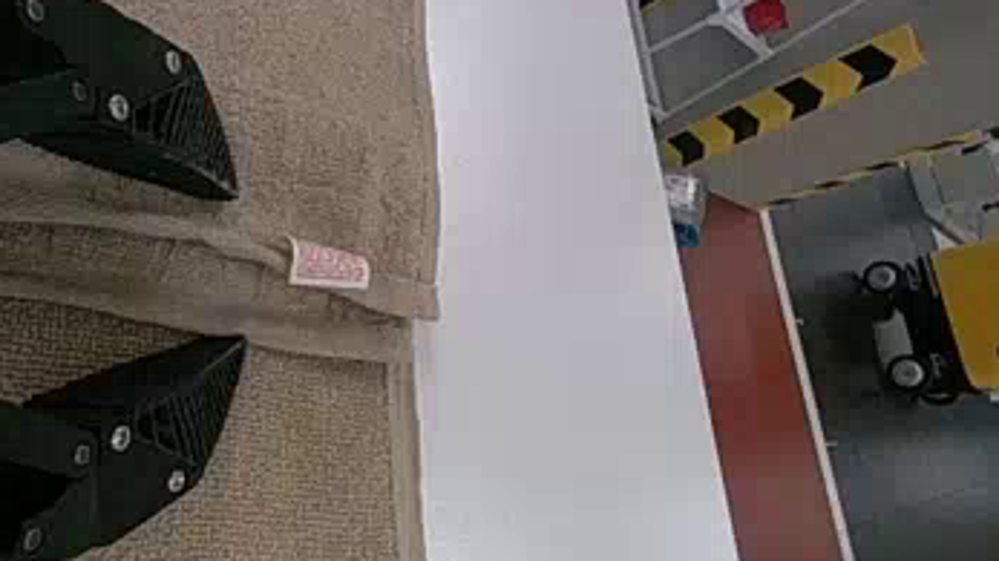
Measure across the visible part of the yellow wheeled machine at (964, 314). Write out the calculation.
Physical span ≈ 73.3 cm
Edge pixels: (950, 247), (980, 391)
Span in pixels = √((980 - 950)² + (391 - 247)²) = 147 px
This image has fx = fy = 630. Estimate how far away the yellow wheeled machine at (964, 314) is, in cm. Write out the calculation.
Depth = focal length · physical span / span in pixels = 630 · 73.3 / 147 = 314.1 cm
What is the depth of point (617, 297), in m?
0.351
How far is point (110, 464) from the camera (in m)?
0.132
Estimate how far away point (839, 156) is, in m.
2.256
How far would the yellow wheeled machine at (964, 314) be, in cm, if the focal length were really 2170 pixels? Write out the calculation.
Depth = focal length · physical span / span in pixels = 2170 · 73.3 / 147 = 1082.0 cm
